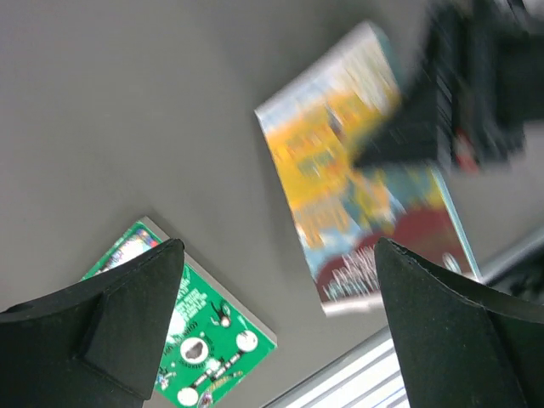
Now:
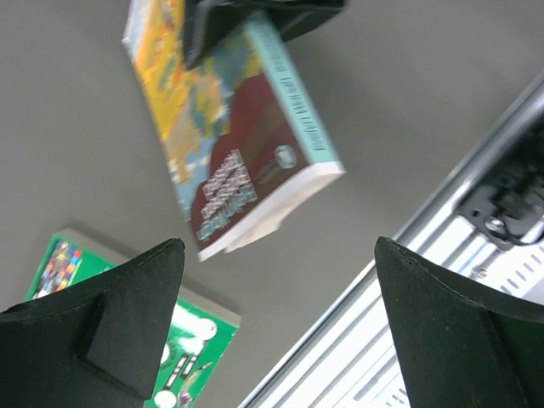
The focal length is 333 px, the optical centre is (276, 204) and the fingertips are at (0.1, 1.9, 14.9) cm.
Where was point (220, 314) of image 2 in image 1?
[264, 331]
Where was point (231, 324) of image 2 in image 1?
[272, 342]
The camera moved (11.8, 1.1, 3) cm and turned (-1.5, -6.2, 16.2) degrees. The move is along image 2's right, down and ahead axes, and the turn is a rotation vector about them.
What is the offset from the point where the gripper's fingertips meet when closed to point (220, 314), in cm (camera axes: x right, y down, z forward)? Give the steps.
In image 1: (264, 331)
Lens distortion: small
With the camera's turn undone = (264, 331) rotated by (1.5, 6.2, -16.2) degrees = (334, 315)
Disparity in x = 334 - 220 = 114 px
Pixels from centre = 334 - 276 = 58 px
Depth = (focal length * move right - pixels from centre * move ahead) / disparity = (333 * 11.8 - 58 * 3) / 114 = (3929.4 - 174) / 114 = 3755.4 / 114 = 32.9 cm
Right of the camera = (x - centre x) * depth / focal length = (220 - 276) * 32.9 / 333 = -5.5 cm
Down from the camera = (y - centre y) * depth / focal length = (314 - 204) * 32.9 / 333 = 10.9 cm
Offset = (right, down, depth) - fingertips = (-5.5, 10.9, 32.9) - (0.1, 1.9, 14.9) = (-5.6, 9.0, 18.0) cm
Between the fingers? no
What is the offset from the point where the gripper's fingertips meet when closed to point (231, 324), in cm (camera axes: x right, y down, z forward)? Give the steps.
In image 1: (272, 342)
Lens distortion: small
With the camera's turn undone = (272, 342) rotated by (1.5, 6.2, -16.2) degrees = (345, 324)
Disparity in x = 345 - 231 = 114 px
Pixels from centre = 345 - 276 = 69 px
Depth = (focal length * move right - pixels from centre * move ahead) / disparity = (333 * 11.8 - 69 * 3) / 114 = (3929.4 - 207) / 114 = 3722.4 / 114 = 32.7 cm
Right of the camera = (x - centre x) * depth / focal length = (231 - 276) * 32.7 / 333 = -4.4 cm
Down from the camera = (y - centre y) * depth / focal length = (324 - 204) * 32.7 / 333 = 11.8 cm
Offset = (right, down, depth) - fingertips = (-4.4, 11.8, 32.7) - (0.1, 1.9, 14.9) = (-4.5, 9.9, 17.8) cm
Between the fingers? no
